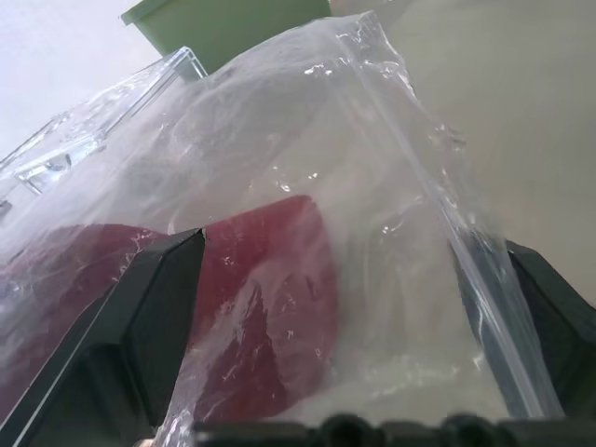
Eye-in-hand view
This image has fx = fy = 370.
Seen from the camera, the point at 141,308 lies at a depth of 6.6 centimeters.
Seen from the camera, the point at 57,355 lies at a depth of 6.1 centimeters.
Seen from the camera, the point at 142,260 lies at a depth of 7.8 centimeters.
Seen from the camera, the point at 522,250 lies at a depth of 8.3 centimeters.
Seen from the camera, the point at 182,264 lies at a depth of 8.6 centimeters.
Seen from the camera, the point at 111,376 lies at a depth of 6.1 centimeters.
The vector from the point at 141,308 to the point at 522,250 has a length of 8.2 centimeters.
